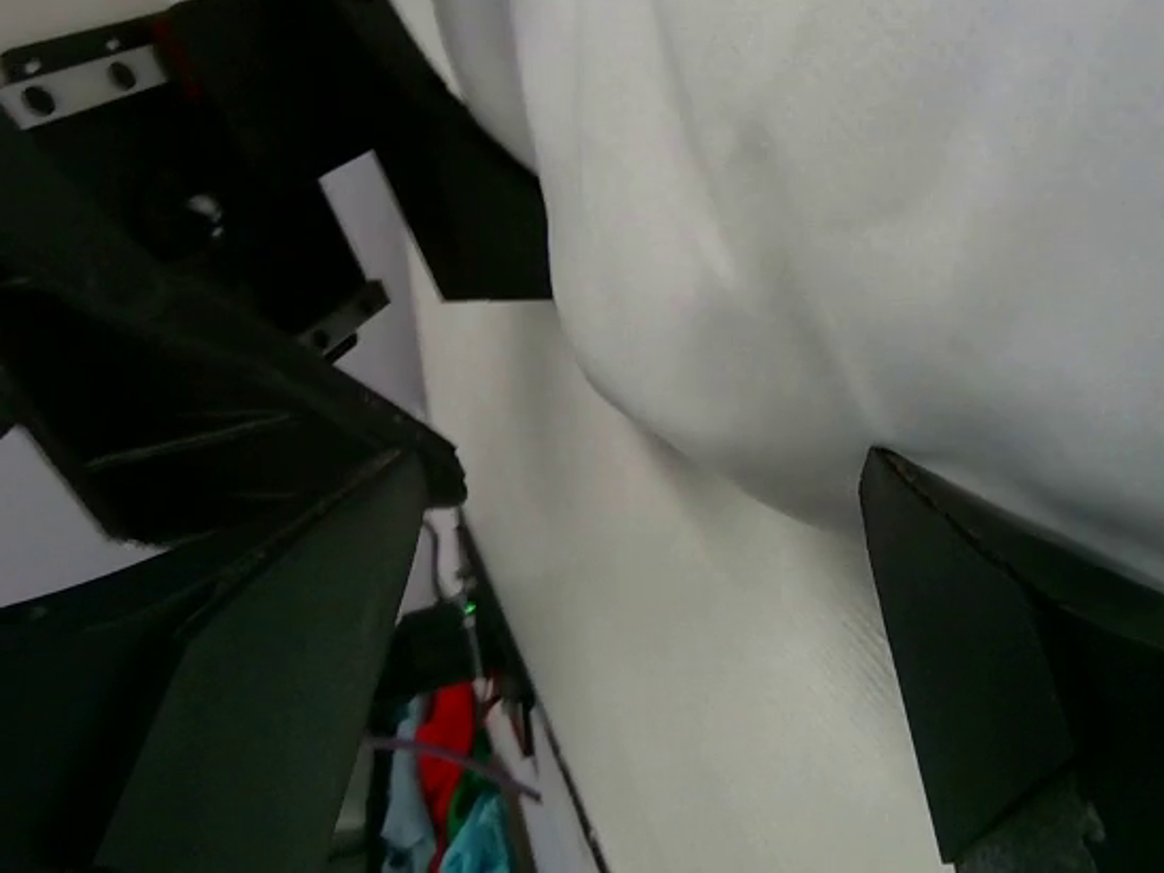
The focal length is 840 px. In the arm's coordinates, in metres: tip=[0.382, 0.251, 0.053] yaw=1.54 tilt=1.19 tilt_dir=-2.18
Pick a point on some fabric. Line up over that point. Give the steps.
Fabric: at (937, 160)
Spot straight below the gripper: (799, 437)
Offset right in the image ~ 0.027 m
Offset up in the image ~ 0.055 m
Image right, in the arm's axes = (cos(yaw), sin(yaw)) = (cos(1.54), sin(1.54)) = (0.031, 1.000)
Image up, in the arm's axes = (-sin(yaw), cos(yaw)) = (-1.000, 0.031)
Move = offset right * image right + offset up * image up = 0.027 * (0.031, 1.000) + 0.055 * (-1.000, 0.031) = (-0.054, 0.029) m
Target = tip + move = (0.382, 0.251) + (-0.054, 0.029) = (0.328, 0.280) m
Distance to move = sqrt((-0.054)**2 + 0.029**2) = 0.061 m
Lined up before the move (within 0.02 m)? 0.061 >= 0.02, so no
